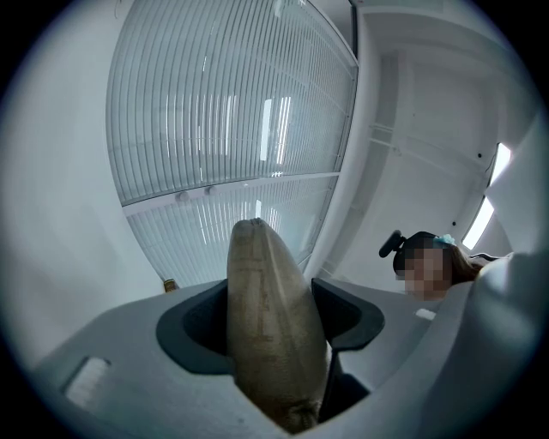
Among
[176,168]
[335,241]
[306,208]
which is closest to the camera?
[176,168]

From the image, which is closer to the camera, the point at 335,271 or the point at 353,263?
the point at 353,263

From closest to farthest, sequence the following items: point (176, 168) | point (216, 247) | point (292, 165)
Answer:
1. point (176, 168)
2. point (216, 247)
3. point (292, 165)

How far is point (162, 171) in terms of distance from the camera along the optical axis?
29.8 cm

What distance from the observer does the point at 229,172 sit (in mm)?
463

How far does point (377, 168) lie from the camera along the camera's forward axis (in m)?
1.622

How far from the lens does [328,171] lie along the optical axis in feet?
3.580

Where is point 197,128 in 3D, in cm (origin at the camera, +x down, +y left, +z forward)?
(-27.1, 23.2, 31.3)

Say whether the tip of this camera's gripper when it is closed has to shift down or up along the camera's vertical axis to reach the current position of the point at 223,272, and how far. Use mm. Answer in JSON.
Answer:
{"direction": "down", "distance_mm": 262}

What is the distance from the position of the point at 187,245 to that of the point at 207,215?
151mm

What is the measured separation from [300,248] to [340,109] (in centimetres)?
138.5

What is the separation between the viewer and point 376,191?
1.756m

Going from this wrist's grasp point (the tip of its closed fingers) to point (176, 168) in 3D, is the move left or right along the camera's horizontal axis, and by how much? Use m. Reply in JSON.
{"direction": "left", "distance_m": 0.305}

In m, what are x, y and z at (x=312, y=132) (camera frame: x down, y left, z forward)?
(-0.521, -0.236, 0.694)

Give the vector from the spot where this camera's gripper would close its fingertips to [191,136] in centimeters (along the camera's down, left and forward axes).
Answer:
(-29.7, 25.6, 20.4)

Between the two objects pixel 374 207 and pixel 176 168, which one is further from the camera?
pixel 374 207

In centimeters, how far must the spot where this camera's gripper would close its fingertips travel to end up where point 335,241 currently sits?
287.8

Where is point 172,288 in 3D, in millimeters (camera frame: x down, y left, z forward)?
(285, 403, 399)

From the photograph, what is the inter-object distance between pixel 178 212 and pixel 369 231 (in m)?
2.627

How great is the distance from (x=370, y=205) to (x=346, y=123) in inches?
59.54

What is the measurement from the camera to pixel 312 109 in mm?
601

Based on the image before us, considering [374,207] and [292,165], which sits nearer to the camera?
[292,165]

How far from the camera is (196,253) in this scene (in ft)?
1.667

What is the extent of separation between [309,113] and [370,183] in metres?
1.815

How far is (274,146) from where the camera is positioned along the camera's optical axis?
55.1 centimetres

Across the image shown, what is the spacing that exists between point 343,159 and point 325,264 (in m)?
2.652

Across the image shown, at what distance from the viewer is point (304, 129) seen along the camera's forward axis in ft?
2.078
